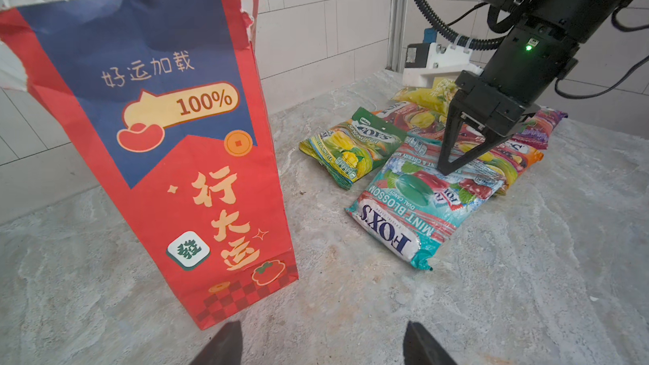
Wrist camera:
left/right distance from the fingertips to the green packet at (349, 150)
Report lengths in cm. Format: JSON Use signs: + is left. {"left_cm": -5.1}
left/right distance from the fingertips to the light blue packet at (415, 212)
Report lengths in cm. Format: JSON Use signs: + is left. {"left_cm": -11.8}
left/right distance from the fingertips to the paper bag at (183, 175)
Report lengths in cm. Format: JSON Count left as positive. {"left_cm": 9.4}
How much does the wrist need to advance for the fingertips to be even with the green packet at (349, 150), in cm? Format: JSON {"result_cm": 36.9}
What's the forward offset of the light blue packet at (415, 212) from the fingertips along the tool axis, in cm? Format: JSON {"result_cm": 21.4}
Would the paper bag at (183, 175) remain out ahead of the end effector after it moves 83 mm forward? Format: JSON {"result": true}
